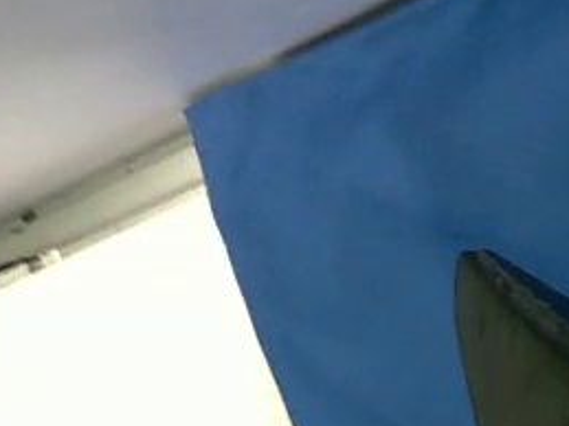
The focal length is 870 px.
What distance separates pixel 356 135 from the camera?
25.5cm

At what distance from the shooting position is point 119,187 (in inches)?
11.76

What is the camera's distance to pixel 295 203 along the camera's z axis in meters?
0.265

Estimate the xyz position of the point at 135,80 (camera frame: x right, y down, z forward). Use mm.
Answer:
(-41, -37, 235)

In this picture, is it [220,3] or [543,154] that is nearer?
[220,3]

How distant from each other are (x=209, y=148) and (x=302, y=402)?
85 mm

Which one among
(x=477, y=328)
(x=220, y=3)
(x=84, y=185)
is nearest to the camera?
(x=477, y=328)

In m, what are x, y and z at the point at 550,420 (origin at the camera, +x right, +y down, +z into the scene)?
(0.032, 0.025, 0.106)

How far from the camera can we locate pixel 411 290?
0.825ft

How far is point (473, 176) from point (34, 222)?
0.166 meters

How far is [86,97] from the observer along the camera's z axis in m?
0.234

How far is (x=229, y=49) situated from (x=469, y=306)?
0.397ft

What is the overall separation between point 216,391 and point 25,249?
9.4 centimetres

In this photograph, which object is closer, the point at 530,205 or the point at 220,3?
the point at 220,3

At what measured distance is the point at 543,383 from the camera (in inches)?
4.25

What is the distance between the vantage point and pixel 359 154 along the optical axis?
0.255 m

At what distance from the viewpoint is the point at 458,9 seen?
0.786ft

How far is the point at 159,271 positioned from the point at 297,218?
5.7 cm

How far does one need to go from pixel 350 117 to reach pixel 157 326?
0.100 metres

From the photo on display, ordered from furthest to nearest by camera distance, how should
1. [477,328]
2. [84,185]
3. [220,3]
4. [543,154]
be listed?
[84,185] → [543,154] → [220,3] → [477,328]

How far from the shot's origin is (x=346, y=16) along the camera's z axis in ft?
0.809

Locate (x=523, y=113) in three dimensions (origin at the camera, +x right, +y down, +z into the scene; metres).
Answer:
(0.064, -0.027, 0.234)
